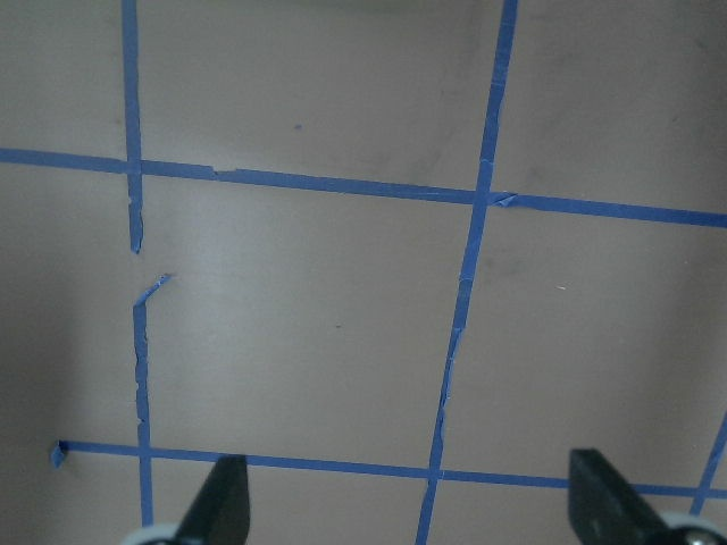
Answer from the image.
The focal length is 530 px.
What's the range from the camera to the spot at (5, 333)? -> Somewhere near 40.8 cm.
Which sits closer to the camera, the spot at (88, 115) or the spot at (628, 391), in this frame? -> It's the spot at (88, 115).
How much distance separates the camera from the spot at (360, 193)? -> Maybe 37.5 cm.
Please estimate how far the spot at (5, 333) lies from the spot at (140, 28). -> Straight line: 25.5 cm.
How much distance separates the camera from the spot at (652, 127)? -> Somewhere near 36.1 cm.
is the spot at (140, 28) further away than 50 cm from cam
Write 1 for yes and 0 for no. -> 0
Guess how far the spot at (107, 32) is from the lens. -> 33.9 cm, roughly.
What's the distance between the spot at (107, 32) and the spot at (88, 115)? -> roughly 5.6 cm
